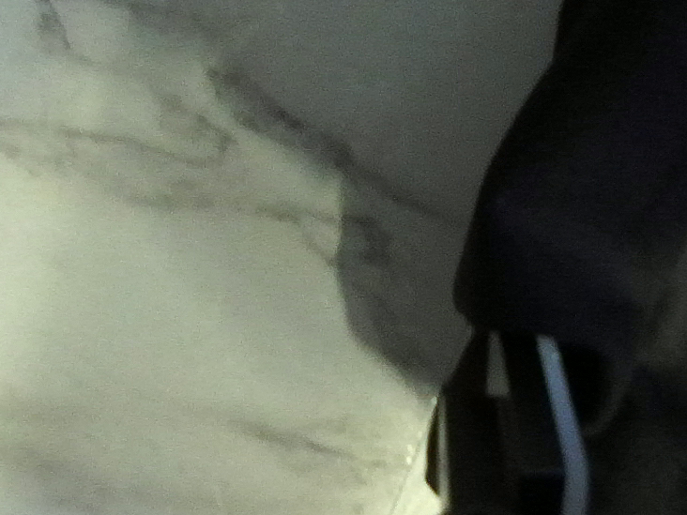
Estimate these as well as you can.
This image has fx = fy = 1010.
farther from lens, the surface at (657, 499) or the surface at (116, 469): surface at (116, 469)
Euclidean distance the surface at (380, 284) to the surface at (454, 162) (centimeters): 3
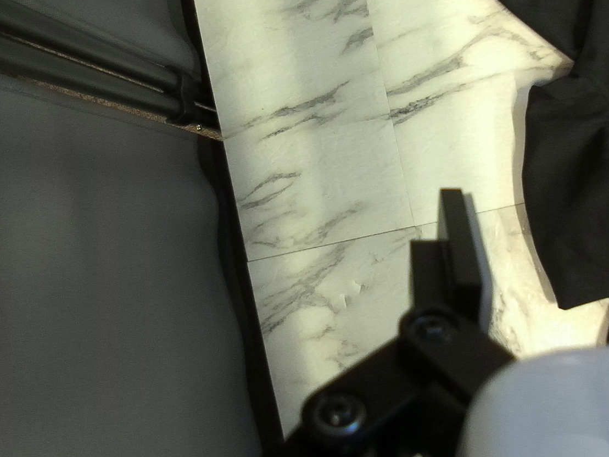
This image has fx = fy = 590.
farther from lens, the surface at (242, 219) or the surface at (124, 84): surface at (242, 219)
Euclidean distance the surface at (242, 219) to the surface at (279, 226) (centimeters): 4
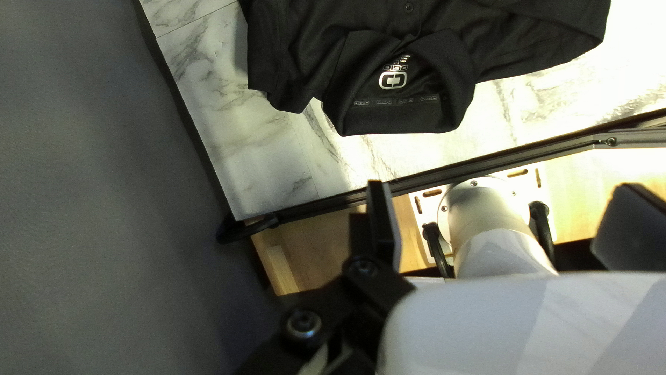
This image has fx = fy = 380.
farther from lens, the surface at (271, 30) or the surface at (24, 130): surface at (271, 30)
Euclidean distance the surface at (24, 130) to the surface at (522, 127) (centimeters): 58
